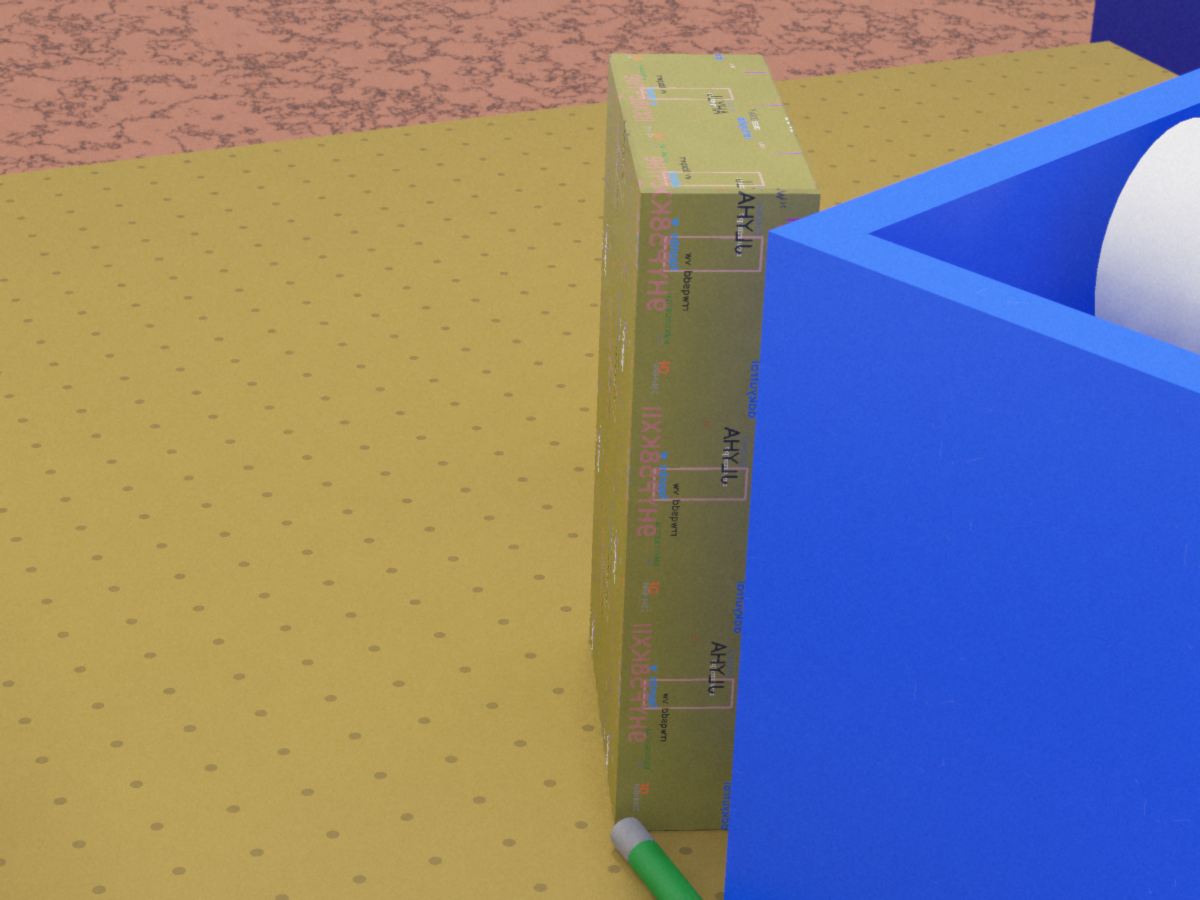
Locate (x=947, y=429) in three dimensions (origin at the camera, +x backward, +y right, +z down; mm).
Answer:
(-460, 66, -4)

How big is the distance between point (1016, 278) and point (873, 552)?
0.08 m

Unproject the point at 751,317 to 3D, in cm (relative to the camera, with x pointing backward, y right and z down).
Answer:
(-52.7, 3.3, -2.9)

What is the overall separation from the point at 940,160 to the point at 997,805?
567 millimetres

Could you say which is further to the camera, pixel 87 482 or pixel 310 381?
pixel 310 381

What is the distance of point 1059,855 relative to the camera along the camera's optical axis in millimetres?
473

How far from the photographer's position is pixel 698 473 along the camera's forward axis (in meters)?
0.54

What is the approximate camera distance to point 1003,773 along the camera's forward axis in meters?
0.48

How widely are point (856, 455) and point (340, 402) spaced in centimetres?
34.1

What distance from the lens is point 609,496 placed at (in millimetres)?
597

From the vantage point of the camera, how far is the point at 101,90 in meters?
3.74

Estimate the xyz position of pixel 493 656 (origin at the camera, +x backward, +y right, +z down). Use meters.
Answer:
(-0.656, -0.029, 0.056)

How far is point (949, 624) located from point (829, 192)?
20.43 inches

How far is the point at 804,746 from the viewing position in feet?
1.69

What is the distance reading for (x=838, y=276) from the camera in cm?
46.7

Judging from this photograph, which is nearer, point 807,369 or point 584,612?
point 807,369

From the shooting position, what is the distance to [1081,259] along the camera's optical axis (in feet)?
1.77

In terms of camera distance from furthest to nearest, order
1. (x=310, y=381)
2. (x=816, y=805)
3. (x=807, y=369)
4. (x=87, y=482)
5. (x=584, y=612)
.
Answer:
(x=310, y=381)
(x=87, y=482)
(x=584, y=612)
(x=816, y=805)
(x=807, y=369)

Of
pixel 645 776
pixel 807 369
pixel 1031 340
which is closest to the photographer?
pixel 1031 340

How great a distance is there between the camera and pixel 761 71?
584mm

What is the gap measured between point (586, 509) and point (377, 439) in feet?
0.26

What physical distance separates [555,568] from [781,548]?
0.20m

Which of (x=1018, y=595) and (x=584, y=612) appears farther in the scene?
(x=584, y=612)
